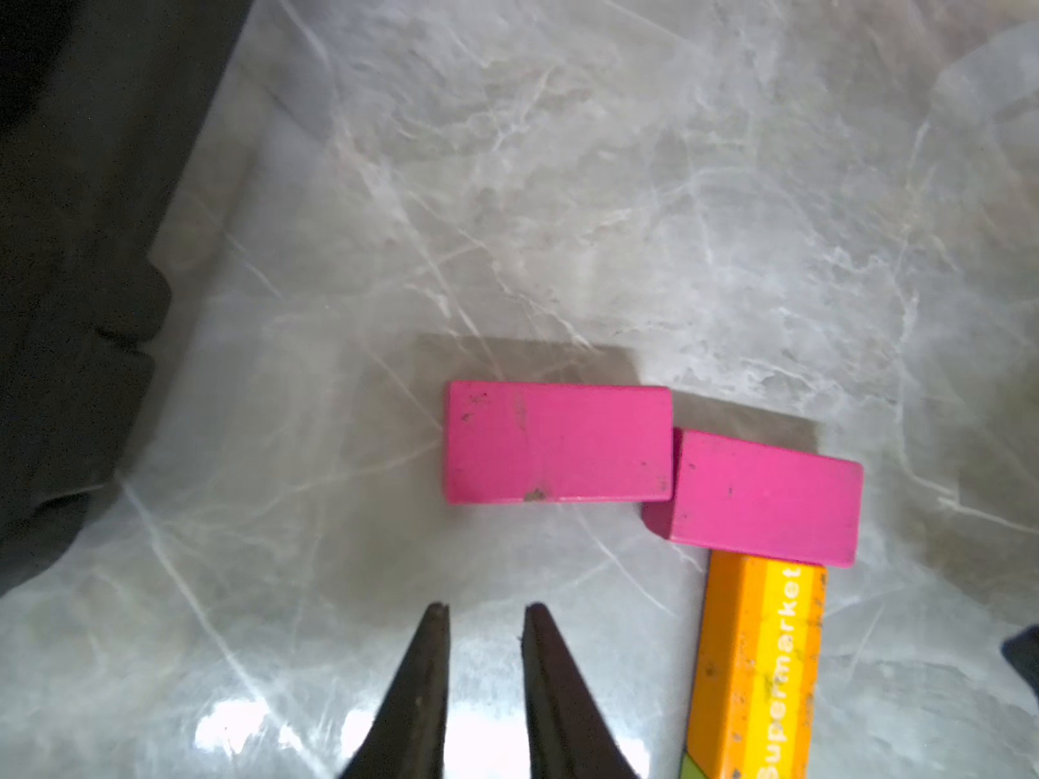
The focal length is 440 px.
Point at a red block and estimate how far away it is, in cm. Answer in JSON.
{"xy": [541, 442], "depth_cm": 11.0}
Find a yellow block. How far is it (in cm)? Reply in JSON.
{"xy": [749, 737], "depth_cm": 11.8}
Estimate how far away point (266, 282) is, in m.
0.113
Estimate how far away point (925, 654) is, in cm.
14.7
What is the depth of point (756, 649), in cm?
11.9
